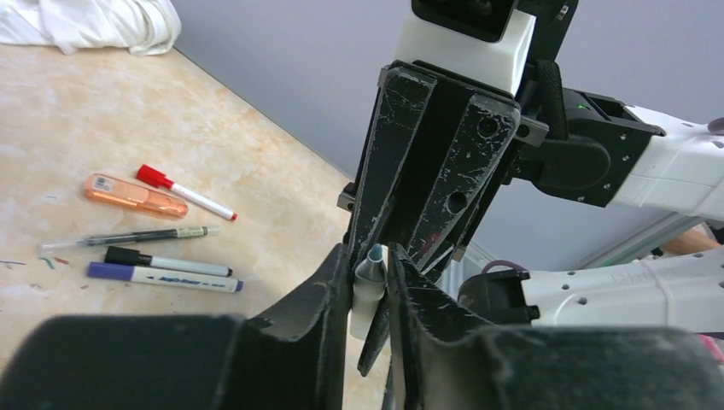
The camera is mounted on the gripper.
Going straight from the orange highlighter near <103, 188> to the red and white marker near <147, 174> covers 0.045 m.
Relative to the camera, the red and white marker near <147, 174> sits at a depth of 0.364 m.
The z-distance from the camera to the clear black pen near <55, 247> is 0.285 m.
